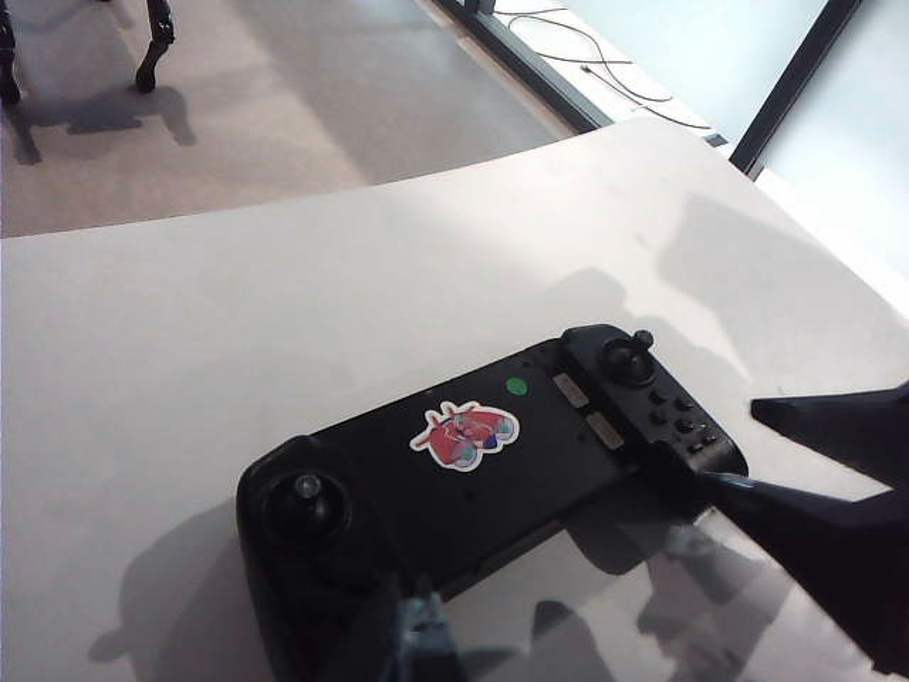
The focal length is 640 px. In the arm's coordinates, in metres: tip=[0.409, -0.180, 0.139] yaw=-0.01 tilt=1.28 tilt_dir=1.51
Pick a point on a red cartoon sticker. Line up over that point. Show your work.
Red cartoon sticker: pixel (469, 432)
Going straight down, the gripper lands: below the picture
Error right in the picture ≈ 0.034 m
Error up in the picture ≈ 0.136 m
Picture right, in the arm's axes = (cos(yaw), sin(yaw)) = (cos(-0.01), sin(-0.01)) = (1.000, -0.010)
Picture up, in the arm's axes = (-sin(yaw), cos(yaw)) = (0.010, 1.000)
Move = error right * picture right + error up * picture up = 0.034 * (1.000, -0.010) + 0.136 * (0.010, 1.000) = (0.035, 0.136) m
Goal = tip + move = (0.409, -0.180) + (0.035, 0.136) = (0.444, -0.044) m
Length of the move = sqrt(0.035^2 + 0.136^2) = 0.140 m
Lined up already (within 0.02 m)? 0.140 >= 0.02, so no
